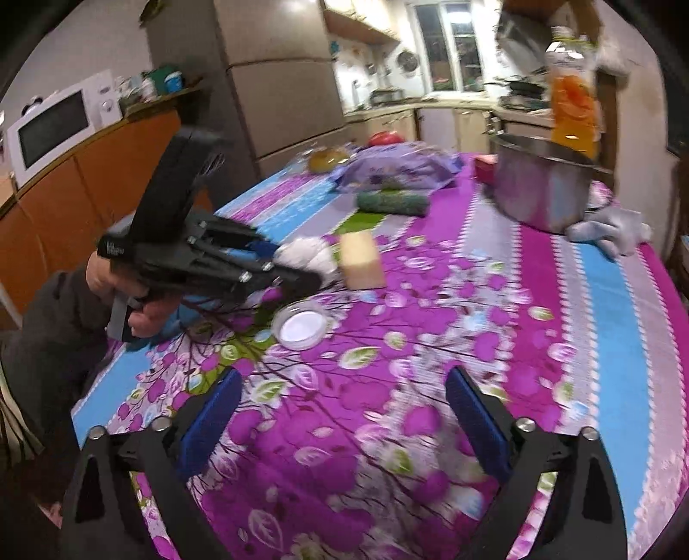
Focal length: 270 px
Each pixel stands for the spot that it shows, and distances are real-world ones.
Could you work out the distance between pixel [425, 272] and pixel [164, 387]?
My estimate is 251 mm.
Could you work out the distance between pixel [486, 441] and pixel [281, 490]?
My estimate is 109 mm.
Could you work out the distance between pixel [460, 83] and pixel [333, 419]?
My estimate is 3649 mm.
